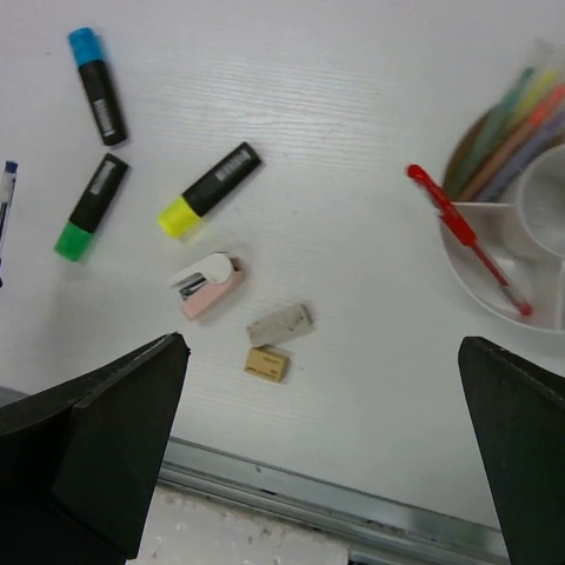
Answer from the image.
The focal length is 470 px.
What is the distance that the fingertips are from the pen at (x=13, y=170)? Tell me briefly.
The pen at (x=13, y=170) sits 42.5 centimetres from the gripper's fingertips.
